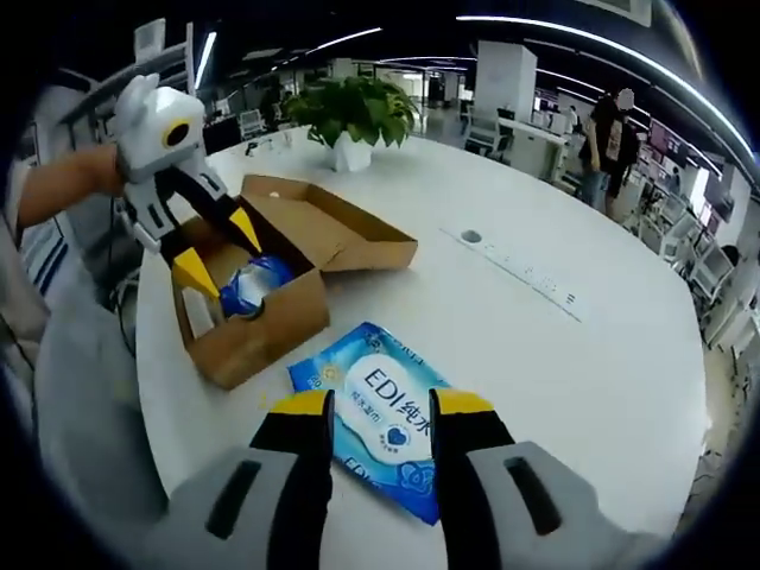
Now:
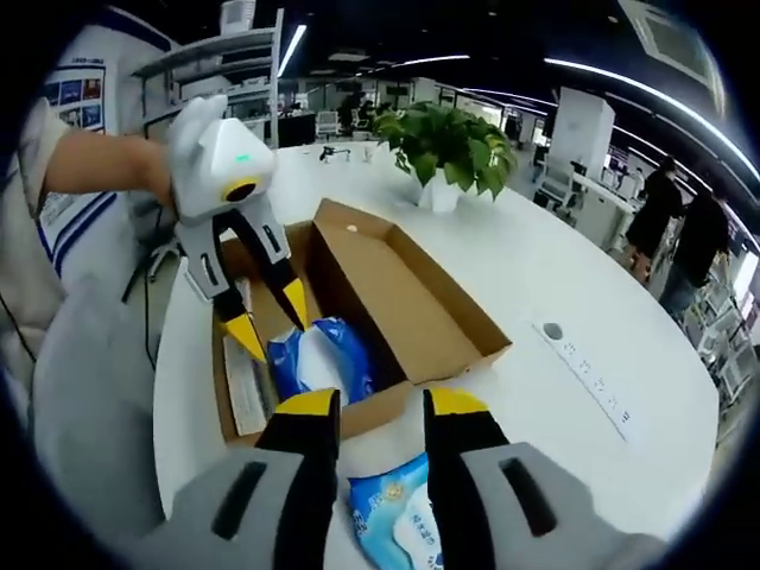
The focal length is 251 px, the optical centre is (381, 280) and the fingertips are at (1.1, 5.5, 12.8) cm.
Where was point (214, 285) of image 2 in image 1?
[160, 227]
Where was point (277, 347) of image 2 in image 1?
[224, 289]
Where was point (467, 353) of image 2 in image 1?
[378, 256]
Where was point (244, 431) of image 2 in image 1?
[198, 335]
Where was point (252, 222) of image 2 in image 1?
[190, 172]
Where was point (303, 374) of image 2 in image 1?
[243, 295]
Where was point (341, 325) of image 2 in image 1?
[271, 259]
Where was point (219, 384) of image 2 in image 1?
[180, 315]
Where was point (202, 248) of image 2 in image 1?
[148, 201]
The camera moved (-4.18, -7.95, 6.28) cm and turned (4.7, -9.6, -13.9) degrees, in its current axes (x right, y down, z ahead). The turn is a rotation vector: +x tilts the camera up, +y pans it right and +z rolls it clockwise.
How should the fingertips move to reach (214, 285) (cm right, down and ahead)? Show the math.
Match in image 1: (160, 227)
Lens distortion: too large to triangulate
Estimated depth: about 16.1 cm
Right of the camera: about -12.7 cm
Down from the camera: about 0.4 cm
Offset = (right, down, depth) - fingertips = (-12.7, 0.4, 16.1) - (1.1, 5.5, 12.8) = (-13.8, -5.1, 3.3) cm
Is that point where the fingertips would close? no
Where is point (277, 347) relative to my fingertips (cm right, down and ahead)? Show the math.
Match in image 1: (224, 289)
Lens distortion: too large to triangulate
Estimated depth: about 24.7 cm
Right of the camera: about -11.2 cm
Down from the camera: about 7.2 cm
Offset = (right, down, depth) - fingertips = (-11.2, 7.2, 24.7) - (1.1, 5.5, 12.8) = (-12.3, 1.7, 11.9) cm
Is that point where the fingertips would close? no
